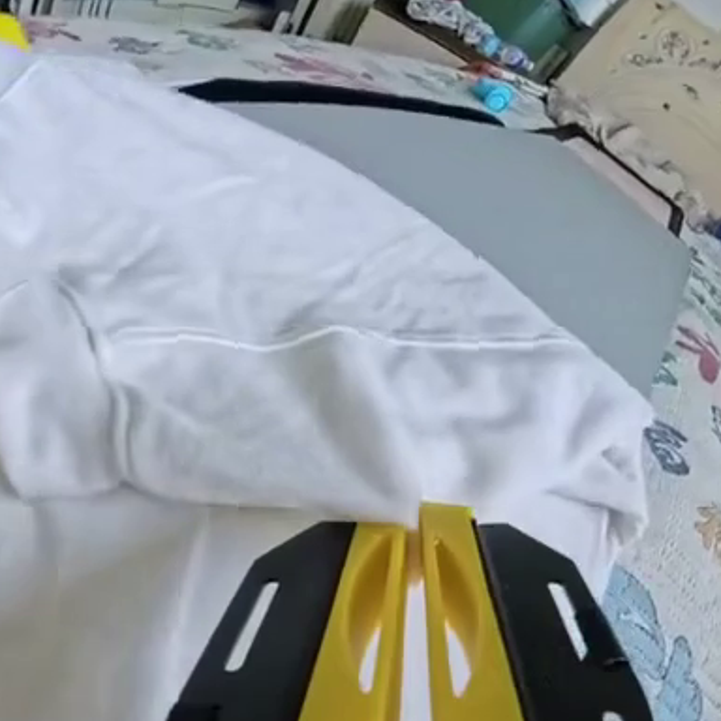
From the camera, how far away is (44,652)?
121mm

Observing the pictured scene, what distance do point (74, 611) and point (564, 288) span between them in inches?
18.15

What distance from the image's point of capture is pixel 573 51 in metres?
1.738

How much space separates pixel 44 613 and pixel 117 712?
37mm

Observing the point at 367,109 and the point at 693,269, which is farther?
the point at 693,269

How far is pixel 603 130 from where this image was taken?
141.8cm

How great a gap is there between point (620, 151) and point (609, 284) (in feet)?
3.629

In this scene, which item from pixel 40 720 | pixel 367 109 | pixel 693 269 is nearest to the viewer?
pixel 40 720

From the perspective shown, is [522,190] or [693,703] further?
[522,190]

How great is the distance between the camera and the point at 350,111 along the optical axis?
1.907ft

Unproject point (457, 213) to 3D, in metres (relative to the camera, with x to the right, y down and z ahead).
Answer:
(0.085, -0.138, 0.489)

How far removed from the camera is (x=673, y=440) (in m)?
0.373

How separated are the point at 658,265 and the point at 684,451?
1.584 ft

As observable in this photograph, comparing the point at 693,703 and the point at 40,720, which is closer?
the point at 40,720

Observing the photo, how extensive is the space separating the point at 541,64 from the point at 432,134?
1446 mm

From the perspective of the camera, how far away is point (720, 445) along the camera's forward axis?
412 millimetres

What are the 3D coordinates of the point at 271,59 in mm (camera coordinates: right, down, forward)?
(-122, -403, 671)

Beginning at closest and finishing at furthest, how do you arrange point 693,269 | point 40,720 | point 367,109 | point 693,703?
point 40,720 < point 693,703 < point 367,109 < point 693,269

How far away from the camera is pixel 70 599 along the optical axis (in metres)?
0.135

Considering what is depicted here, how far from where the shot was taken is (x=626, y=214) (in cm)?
91.4

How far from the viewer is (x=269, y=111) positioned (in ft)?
1.591

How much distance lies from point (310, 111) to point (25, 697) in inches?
21.27

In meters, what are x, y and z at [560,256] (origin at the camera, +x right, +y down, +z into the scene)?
(0.203, -0.116, 0.540)
